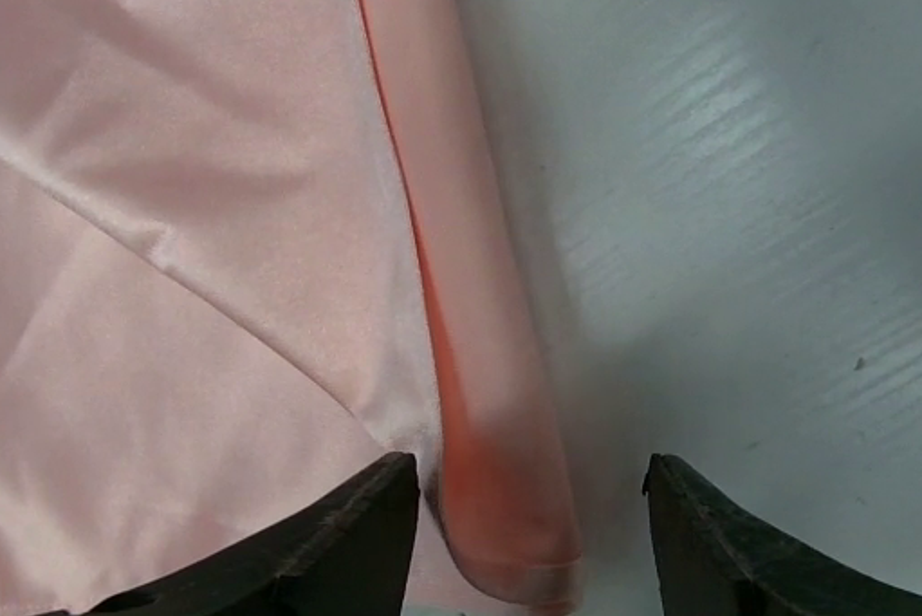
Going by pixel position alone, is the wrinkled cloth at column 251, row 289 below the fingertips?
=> no
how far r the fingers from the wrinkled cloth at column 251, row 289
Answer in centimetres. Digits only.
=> 9.3
